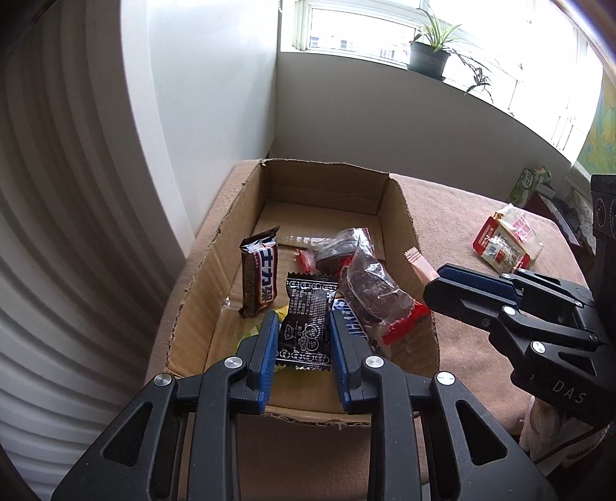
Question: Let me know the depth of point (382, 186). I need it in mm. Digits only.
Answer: 275

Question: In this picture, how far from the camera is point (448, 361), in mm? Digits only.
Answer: 181

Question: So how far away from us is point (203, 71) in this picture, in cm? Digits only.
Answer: 20.5

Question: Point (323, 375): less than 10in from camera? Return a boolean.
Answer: true

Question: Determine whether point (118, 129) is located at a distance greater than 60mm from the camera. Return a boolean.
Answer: true

